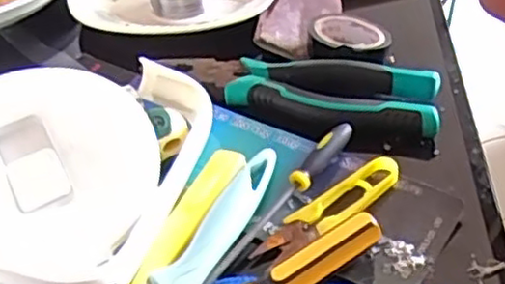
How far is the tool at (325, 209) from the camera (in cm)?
36.3
